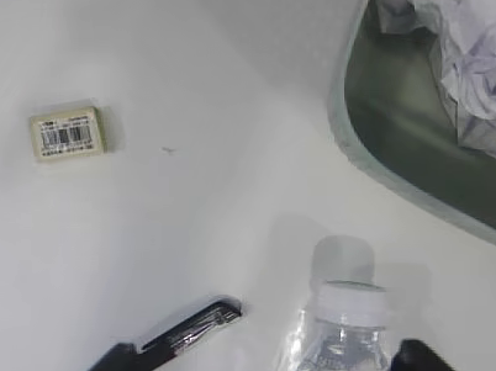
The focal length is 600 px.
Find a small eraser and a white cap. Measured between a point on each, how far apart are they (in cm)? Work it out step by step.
Small eraser: at (63, 134), depth ~ 29.0 cm
White cap: at (346, 303), depth ~ 27.2 cm
Gap across the image ~ 15.5 cm
Depth gap = 29.0 - 27.2 = 1.8 cm
Distance = sqrt(gap across the image**2 + depth gap**2) = sqrt(15.5**2 + 1.8**2) = 15.6 cm
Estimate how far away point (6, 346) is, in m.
0.302
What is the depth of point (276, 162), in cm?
30.8
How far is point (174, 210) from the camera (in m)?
0.305
